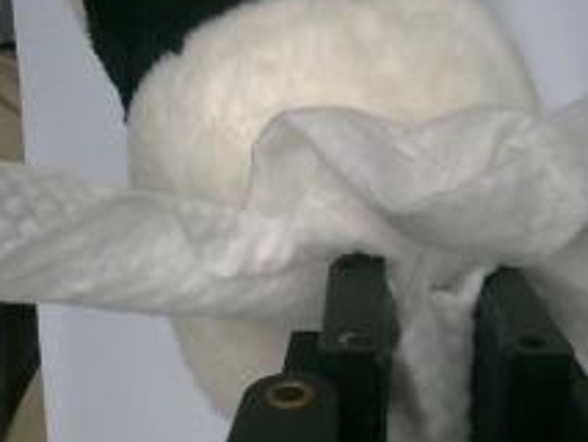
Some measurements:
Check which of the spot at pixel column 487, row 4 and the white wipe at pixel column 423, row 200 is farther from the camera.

the spot at pixel column 487, row 4

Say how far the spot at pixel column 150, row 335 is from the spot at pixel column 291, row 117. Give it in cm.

16.1 centimeters

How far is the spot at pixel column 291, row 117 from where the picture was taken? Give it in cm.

8.8 centimeters

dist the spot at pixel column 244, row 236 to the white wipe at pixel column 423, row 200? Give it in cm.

2.7 centimeters

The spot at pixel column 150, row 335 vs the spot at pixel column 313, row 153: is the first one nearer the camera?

no

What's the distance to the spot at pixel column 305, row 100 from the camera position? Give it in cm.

12.4 centimeters

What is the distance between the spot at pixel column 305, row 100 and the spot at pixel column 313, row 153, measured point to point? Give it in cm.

3.7 centimeters

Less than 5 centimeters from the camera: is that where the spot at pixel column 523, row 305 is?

no

